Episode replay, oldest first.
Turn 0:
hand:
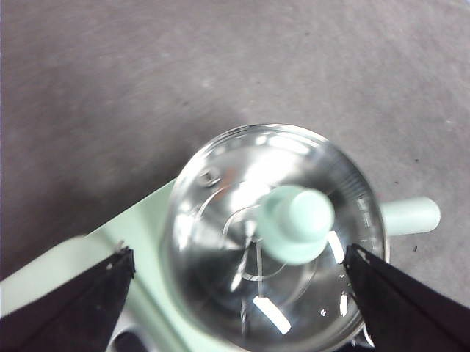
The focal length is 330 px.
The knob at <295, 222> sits 7 in from the camera.
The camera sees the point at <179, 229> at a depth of 8 in.
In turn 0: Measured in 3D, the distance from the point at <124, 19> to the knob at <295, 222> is 15 in.
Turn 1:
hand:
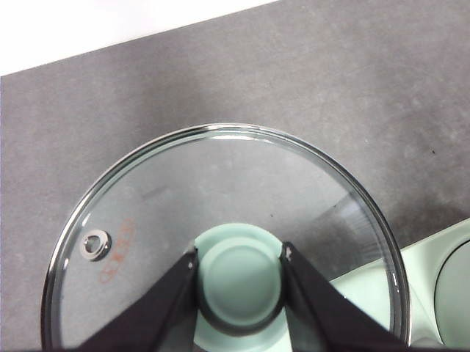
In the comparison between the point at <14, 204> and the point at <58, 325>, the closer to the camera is the point at <58, 325>.
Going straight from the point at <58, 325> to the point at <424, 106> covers 18 in.
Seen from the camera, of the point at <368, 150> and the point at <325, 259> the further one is the point at <368, 150>.
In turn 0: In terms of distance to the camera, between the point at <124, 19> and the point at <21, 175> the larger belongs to the point at <124, 19>.
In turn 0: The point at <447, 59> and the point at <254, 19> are 13 in apart.
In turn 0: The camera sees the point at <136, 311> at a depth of 10 in.
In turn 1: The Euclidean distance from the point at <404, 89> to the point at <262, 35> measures 8 in.
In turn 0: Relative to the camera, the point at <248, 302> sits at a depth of 9 in.
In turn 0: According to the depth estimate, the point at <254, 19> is 19 in from the camera.
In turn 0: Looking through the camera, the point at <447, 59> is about 22 in away.
